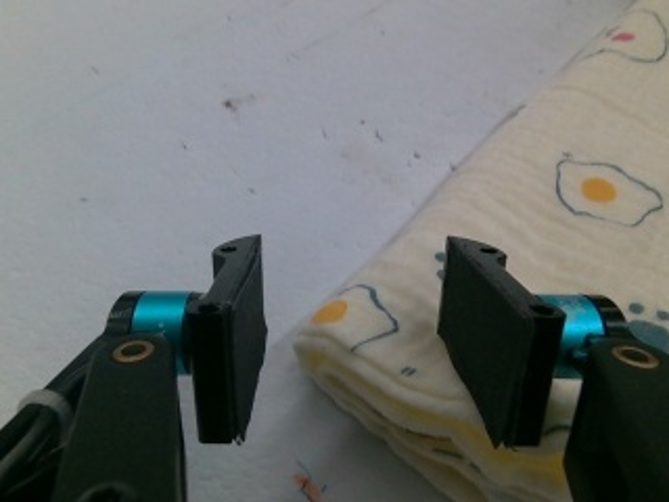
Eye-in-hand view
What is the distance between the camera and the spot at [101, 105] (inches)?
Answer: 6.6 inches
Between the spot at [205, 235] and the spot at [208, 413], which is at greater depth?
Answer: The spot at [205, 235]
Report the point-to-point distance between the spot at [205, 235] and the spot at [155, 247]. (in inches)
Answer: 0.6 inches
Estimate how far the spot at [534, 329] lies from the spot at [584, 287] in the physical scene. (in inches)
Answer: 2.6 inches
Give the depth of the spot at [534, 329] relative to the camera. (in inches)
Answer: 2.8 inches
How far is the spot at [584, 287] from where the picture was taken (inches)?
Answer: 4.9 inches
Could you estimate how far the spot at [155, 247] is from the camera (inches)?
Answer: 5.5 inches
